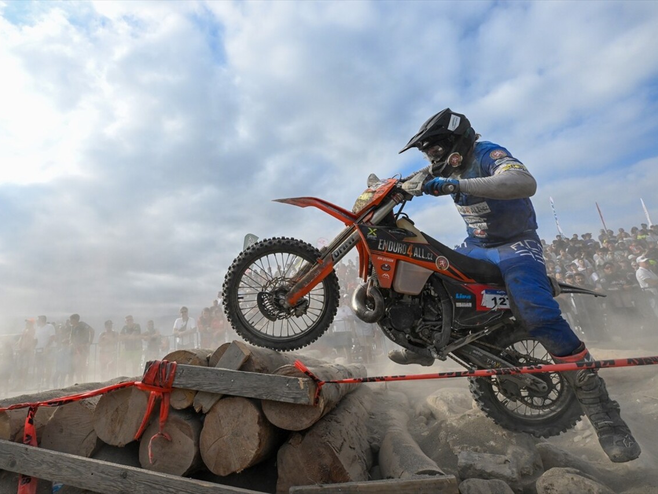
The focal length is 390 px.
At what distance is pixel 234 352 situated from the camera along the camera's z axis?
9.04ft

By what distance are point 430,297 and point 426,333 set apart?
31 cm

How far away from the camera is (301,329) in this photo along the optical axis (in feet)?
11.9

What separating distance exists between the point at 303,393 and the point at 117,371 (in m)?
12.7

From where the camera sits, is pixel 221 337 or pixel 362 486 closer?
pixel 362 486

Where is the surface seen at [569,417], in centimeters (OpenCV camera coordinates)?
(211, 150, 335)

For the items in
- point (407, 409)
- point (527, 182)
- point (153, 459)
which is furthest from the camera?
point (407, 409)

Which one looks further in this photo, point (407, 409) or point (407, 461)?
point (407, 409)

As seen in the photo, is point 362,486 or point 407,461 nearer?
point 362,486

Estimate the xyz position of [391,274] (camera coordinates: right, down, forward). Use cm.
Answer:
(53, 23, 327)

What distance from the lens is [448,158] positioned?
3.64 m

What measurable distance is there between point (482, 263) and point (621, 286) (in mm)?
8699

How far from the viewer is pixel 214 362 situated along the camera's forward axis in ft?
9.40

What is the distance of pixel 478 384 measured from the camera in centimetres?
365

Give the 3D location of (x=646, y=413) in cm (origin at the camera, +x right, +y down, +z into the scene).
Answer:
(368, 193, 440)

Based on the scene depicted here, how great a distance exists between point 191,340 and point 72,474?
10.1 m

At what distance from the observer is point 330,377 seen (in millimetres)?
3069

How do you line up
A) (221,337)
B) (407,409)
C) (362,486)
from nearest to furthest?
(362,486) < (407,409) < (221,337)

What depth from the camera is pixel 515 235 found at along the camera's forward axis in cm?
345

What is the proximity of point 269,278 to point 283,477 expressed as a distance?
63.8 inches

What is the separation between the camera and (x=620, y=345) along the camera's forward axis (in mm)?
8317

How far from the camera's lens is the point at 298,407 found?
2451mm

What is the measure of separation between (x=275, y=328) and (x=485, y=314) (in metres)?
1.94
